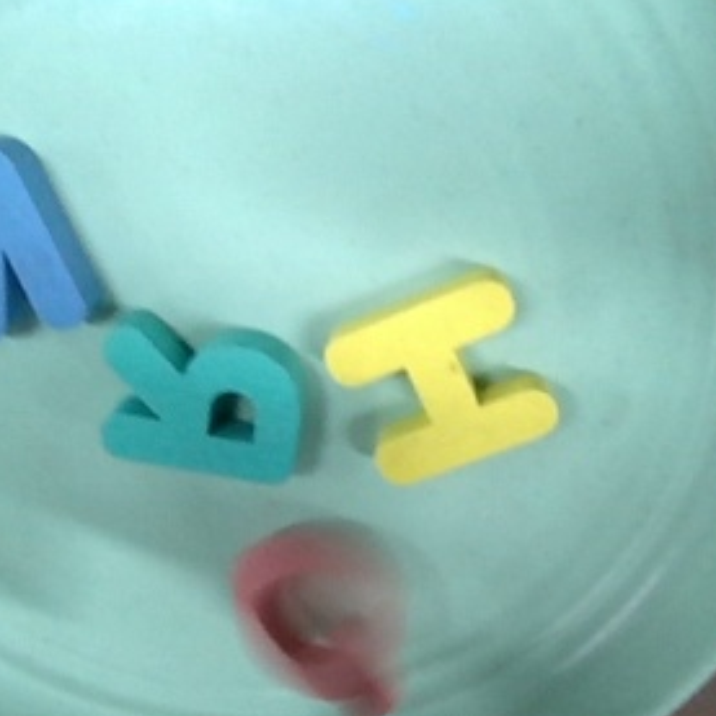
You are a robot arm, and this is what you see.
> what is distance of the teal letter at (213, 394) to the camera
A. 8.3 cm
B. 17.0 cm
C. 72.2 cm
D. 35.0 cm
B
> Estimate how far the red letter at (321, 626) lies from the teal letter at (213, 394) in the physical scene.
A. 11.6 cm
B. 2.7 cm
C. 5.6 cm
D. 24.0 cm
C
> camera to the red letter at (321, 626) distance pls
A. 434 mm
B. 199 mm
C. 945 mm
B
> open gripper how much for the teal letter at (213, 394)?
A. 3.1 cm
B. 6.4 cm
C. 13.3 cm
A
